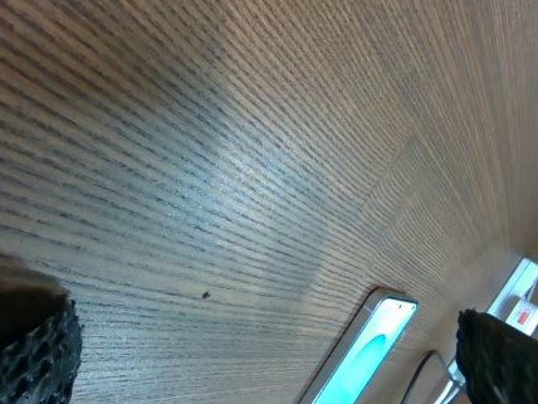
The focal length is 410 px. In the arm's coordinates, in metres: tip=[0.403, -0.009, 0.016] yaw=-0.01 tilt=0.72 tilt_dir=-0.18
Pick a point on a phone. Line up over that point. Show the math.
Phone: pixel (371, 335)
Where the gripper would land: (194, 252)
Gap right in the image ≈ 0.102 m
Gap up in the image ≈ -0.120 m
Image right, in the arm's axes = (cos(yaw), sin(yaw)) = (cos(-0.01), sin(-0.01)) = (1.000, -0.010)
Image up, in the arm's axes = (-sin(yaw), cos(yaw)) = (0.010, 1.000)
Move = gap right × image right + gap up × image up = 0.102 × (1.000, -0.010) + (-0.120) × (0.010, 1.000) = (0.101, -0.121) m
New position = tip + move = (0.403, -0.009) + (0.101, -0.121) = (0.504, -0.130) m
Length of the move = √(0.101² + (-0.121)²) = 0.158 m
Lined up before the move (within 0.02 m)? 0.158 ≥ 0.02, so no
